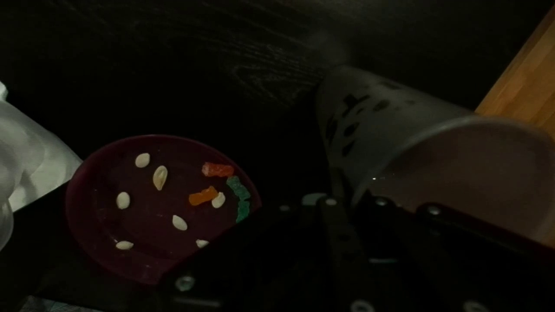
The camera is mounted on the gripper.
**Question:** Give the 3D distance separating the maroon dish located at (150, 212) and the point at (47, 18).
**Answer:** 191 millimeters

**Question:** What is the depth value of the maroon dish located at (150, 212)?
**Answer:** 331 millimeters

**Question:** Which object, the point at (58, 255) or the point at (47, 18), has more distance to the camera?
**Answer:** the point at (58, 255)

